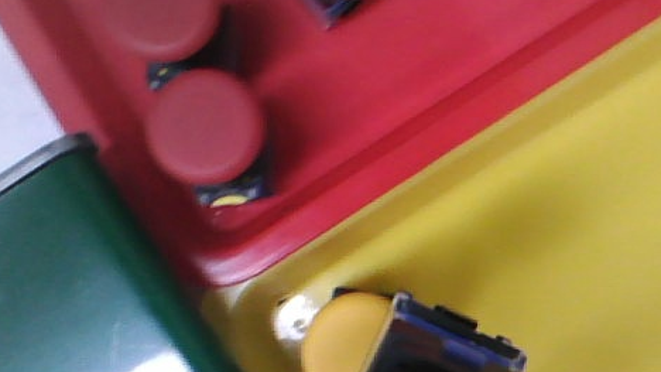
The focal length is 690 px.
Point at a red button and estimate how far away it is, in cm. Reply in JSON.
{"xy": [205, 123], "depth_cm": 23.5}
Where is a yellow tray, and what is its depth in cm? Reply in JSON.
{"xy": [657, 225], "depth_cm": 32.8}
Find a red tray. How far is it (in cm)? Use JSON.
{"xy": [478, 21], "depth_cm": 32.1}
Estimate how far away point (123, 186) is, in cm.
26.2
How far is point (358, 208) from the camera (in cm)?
28.7
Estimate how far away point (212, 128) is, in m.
0.236
